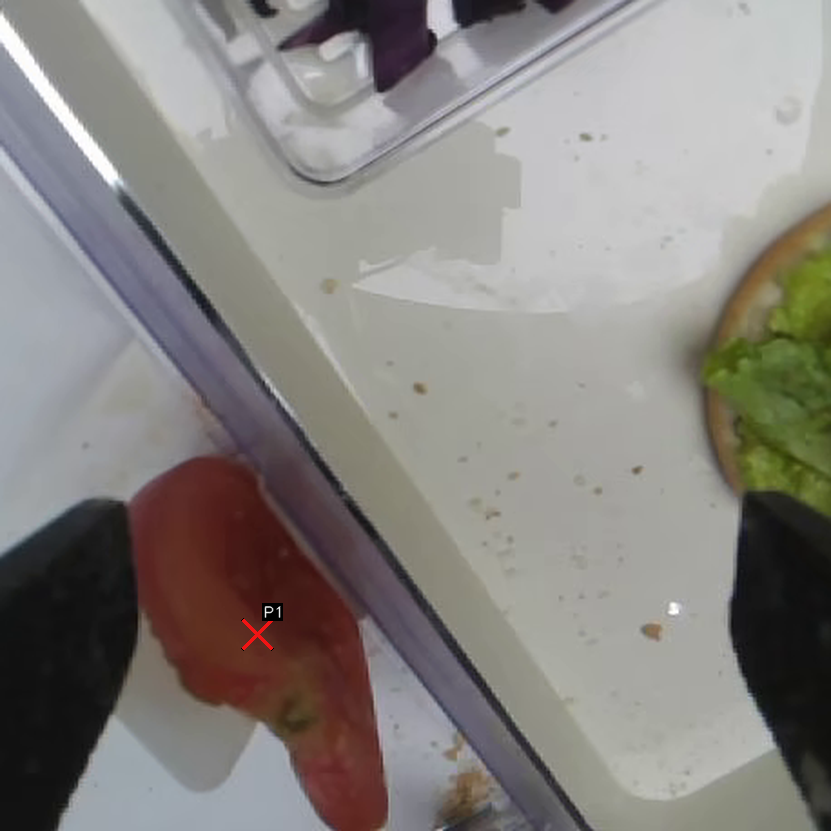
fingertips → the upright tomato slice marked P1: 6.7 cm
